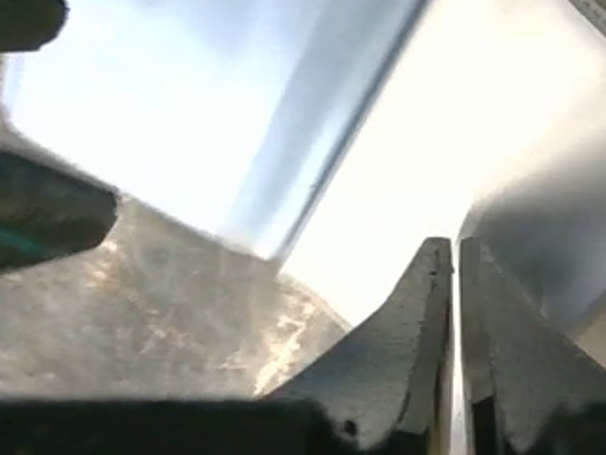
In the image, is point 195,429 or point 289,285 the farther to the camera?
point 289,285

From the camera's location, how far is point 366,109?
158 mm

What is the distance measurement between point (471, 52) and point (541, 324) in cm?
6.1

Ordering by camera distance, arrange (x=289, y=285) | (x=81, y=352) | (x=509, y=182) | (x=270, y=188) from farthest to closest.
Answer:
(x=81, y=352)
(x=289, y=285)
(x=270, y=188)
(x=509, y=182)

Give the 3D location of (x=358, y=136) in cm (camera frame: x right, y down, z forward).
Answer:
(1.1, -1.8, 16.2)

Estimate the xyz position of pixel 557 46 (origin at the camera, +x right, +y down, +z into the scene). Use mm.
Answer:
(43, -31, 134)

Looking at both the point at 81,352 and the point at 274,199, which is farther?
the point at 81,352

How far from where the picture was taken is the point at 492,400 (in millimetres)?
76

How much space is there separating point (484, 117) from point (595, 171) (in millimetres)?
22

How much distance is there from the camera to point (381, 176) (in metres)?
0.164

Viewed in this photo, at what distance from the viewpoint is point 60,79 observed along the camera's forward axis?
0.589ft

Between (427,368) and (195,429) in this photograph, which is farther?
(427,368)

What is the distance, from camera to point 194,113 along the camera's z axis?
0.172m

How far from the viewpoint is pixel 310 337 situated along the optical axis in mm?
207

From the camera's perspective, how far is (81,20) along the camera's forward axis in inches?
6.73

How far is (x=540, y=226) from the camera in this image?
0.151m

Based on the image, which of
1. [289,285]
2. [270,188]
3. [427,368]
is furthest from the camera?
[289,285]

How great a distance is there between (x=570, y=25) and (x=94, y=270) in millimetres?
154

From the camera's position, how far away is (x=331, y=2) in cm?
14.9

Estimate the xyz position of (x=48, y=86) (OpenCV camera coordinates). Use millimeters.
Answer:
(-51, -29, 182)

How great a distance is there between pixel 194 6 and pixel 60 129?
45 mm

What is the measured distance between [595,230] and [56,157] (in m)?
0.122

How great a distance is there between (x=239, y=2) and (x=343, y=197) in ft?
0.143
